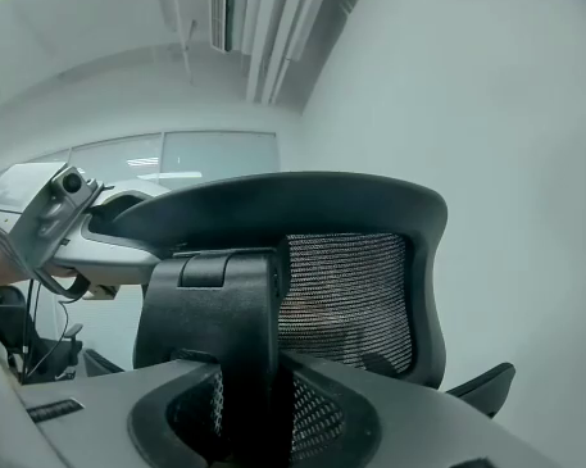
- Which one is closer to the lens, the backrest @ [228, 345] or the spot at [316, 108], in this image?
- the backrest @ [228, 345]
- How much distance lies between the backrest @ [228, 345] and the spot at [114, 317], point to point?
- 1.840 m
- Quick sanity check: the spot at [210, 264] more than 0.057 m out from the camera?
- yes
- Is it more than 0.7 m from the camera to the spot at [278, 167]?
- yes
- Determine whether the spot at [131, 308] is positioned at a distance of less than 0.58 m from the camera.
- no
